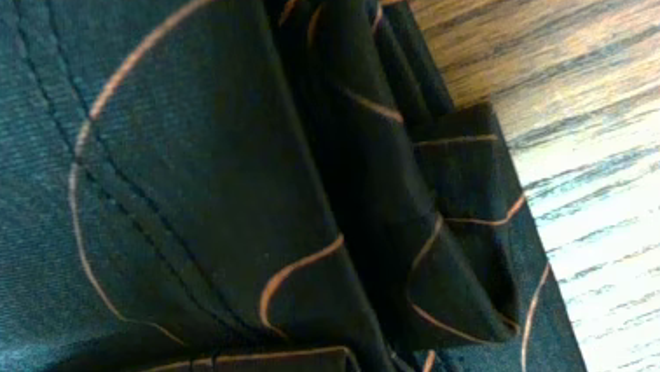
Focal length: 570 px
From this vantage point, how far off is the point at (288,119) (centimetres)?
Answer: approx. 6.6 centimetres
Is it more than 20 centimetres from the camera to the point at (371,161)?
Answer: no
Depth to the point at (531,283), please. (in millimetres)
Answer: approx. 80 millimetres
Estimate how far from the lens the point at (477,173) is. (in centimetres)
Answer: approx. 7.1 centimetres
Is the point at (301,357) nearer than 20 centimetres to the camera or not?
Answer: yes
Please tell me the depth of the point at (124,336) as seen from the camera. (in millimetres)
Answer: approx. 83 millimetres
